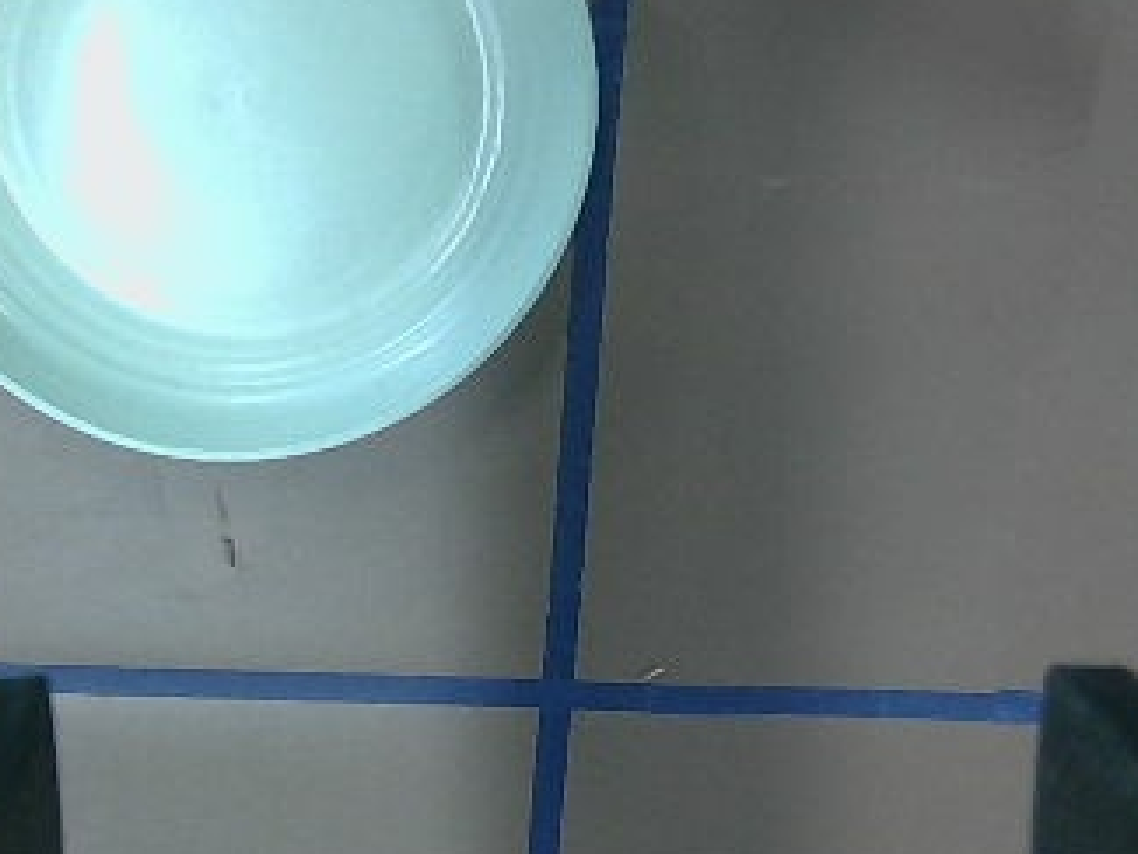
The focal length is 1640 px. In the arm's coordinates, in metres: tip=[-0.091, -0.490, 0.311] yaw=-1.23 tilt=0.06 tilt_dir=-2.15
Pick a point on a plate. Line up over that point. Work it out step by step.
Plate: pixel (225, 36)
Where the gripper would land: (456, 180)
Error right in the image ≈ -0.062 m
Error up in the image ≈ 0.041 m
Image right, in the arm's axes = (cos(yaw), sin(yaw)) = (cos(-1.23), sin(-1.23)) = (0.334, -0.942)
Image up, in the arm's axes = (-sin(yaw), cos(yaw)) = (0.942, 0.334)
Move = error right * image right + error up * image up = -0.062 * (0.334, -0.942) + 0.041 * (0.942, 0.334) = (0.018, 0.072) m
Goal = tip + move = (-0.091, -0.490) + (0.018, 0.072) = (-0.073, -0.418) m
Distance to move = sqrt(0.018^2 + 0.072^2) = 0.074 m
Lined up before the move (within 0.02 m)? 0.074 >= 0.02, so no
